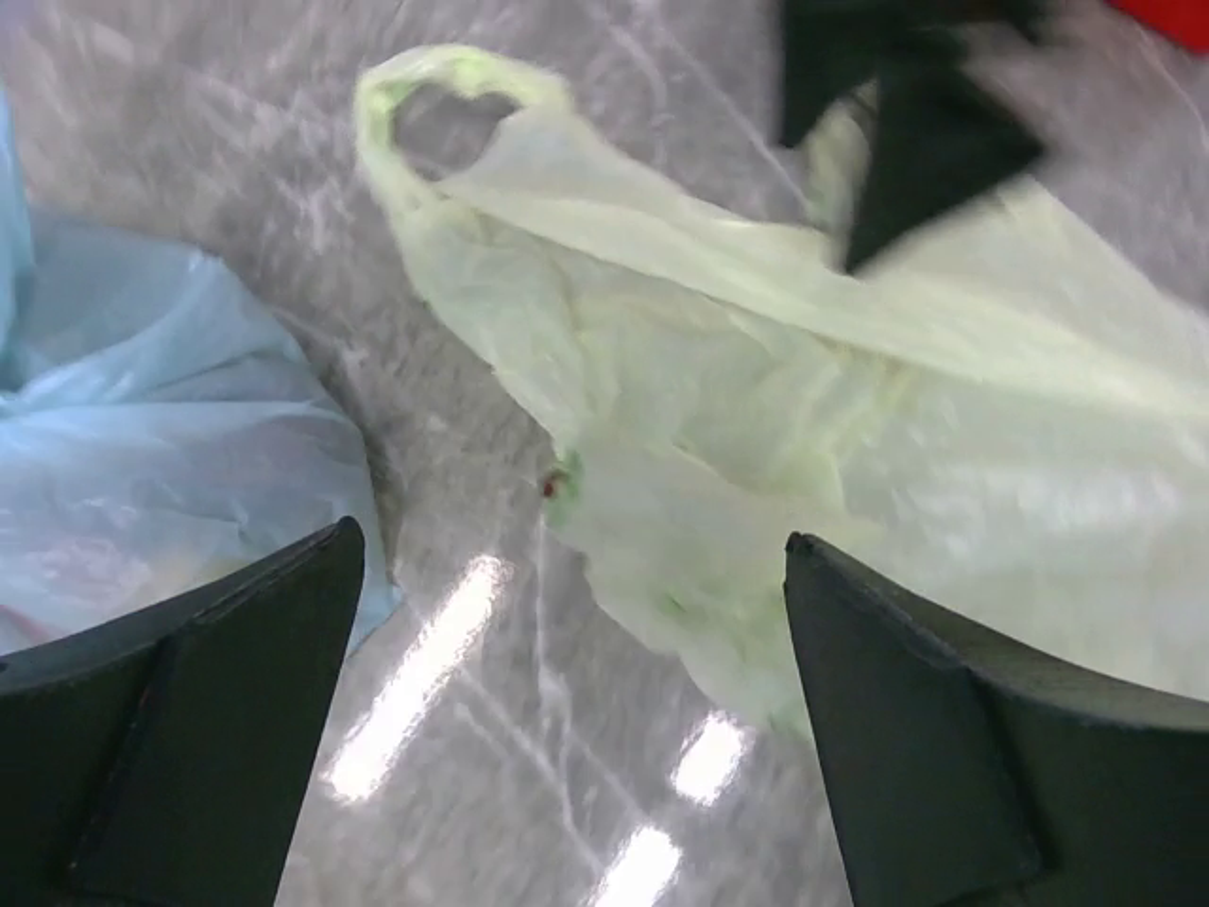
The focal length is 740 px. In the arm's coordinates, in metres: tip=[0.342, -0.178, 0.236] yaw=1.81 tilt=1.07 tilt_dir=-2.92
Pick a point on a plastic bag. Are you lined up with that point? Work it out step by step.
Plastic bag: pixel (979, 414)
Where the gripper would land if lowered vertically: (585, 576)
Offset right in the picture: about 0.199 m
Offset up in the picture: about 0.082 m
Picture right, in the arm's axes = (cos(yaw), sin(yaw)) = (cos(1.81), sin(1.81)) = (-0.237, 0.972)
Picture up, in the arm's axes = (-sin(yaw), cos(yaw)) = (-0.972, -0.237)
Move = offset right * picture right + offset up * picture up = 0.199 * (-0.237, 0.972) + 0.082 * (-0.972, -0.237) = (-0.127, 0.174) m
Goal = tip + move = (0.342, -0.178) + (-0.127, 0.174) = (0.215, -0.004) m
Length of the move = sqrt((-0.127)^2 + 0.174^2) = 0.215 m
Lined up (within 0.02 m)? 0.215 >= 0.02, so no
